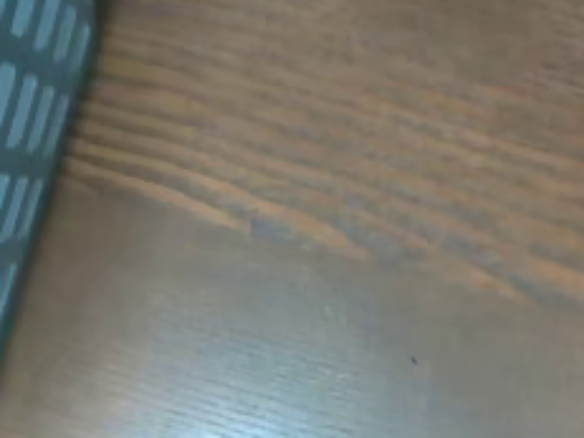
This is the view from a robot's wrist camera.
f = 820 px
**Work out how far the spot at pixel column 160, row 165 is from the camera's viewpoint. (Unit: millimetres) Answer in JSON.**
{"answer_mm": 391}

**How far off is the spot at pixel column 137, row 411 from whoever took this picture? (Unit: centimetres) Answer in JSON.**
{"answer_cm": 38.7}

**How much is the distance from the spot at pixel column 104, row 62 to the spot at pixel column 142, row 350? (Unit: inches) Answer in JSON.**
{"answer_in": 5.4}

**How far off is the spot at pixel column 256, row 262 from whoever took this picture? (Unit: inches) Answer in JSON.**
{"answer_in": 15.1}

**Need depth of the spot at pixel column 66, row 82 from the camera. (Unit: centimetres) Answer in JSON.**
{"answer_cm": 36.3}

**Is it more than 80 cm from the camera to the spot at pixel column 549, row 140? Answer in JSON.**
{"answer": false}

